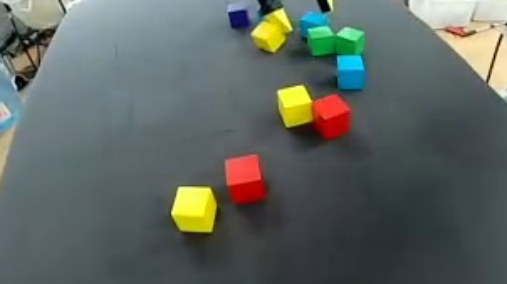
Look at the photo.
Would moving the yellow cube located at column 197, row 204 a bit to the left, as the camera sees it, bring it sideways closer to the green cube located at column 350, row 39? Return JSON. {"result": "no"}
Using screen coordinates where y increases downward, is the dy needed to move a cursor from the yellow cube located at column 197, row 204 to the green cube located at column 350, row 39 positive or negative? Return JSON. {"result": "negative"}
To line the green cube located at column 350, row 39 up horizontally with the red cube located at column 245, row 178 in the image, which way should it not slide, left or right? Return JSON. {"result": "right"}
